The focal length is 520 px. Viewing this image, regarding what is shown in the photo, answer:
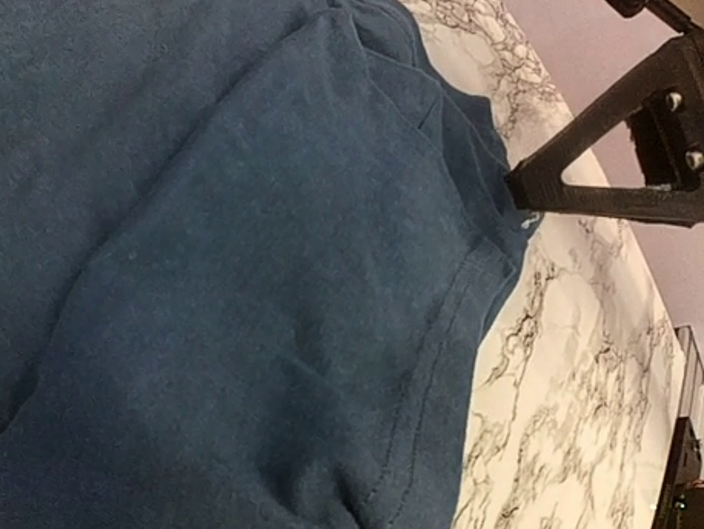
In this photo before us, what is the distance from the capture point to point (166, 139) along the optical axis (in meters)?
0.15

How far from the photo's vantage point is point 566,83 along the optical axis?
376 millimetres

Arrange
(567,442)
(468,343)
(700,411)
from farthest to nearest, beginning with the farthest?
(700,411)
(567,442)
(468,343)

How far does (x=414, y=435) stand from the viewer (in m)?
0.16

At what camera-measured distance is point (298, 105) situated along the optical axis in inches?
6.66

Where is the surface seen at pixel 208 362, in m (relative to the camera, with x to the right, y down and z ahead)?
(-0.037, 0.024, 0.127)

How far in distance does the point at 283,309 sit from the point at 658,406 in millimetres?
343

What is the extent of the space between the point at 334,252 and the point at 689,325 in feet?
1.55

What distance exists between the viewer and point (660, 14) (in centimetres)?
16.2

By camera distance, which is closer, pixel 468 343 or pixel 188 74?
pixel 188 74

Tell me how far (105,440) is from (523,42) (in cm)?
37.5

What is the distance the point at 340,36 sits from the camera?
191 millimetres

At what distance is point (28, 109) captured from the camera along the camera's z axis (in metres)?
0.12

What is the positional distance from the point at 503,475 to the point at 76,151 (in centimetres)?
20.4

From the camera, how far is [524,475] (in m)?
0.21

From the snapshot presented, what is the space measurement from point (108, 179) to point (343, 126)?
0.272 ft

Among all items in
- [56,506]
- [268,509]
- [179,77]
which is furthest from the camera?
[179,77]

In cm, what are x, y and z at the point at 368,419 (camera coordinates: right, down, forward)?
(0.5, 4.7, 15.2)

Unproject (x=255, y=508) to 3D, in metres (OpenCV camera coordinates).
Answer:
(-0.024, 0.059, 0.115)

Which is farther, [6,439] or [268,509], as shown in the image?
[268,509]

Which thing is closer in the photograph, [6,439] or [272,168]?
[6,439]

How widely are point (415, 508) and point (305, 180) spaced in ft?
0.36

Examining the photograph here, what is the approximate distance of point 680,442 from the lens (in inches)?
14.11
